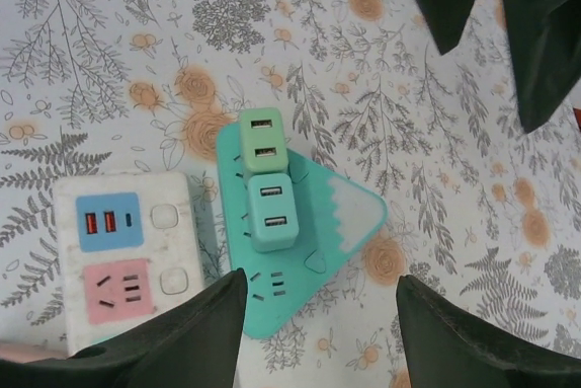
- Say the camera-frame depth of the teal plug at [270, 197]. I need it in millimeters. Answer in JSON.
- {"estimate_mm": 231}
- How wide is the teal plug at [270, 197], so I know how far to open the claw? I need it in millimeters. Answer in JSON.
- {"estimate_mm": 27}
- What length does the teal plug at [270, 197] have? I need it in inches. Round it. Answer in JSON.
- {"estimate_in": 2}
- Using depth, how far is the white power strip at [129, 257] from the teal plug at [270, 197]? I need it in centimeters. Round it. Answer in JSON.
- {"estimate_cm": 9}
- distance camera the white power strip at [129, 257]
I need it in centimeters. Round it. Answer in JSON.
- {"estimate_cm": 24}
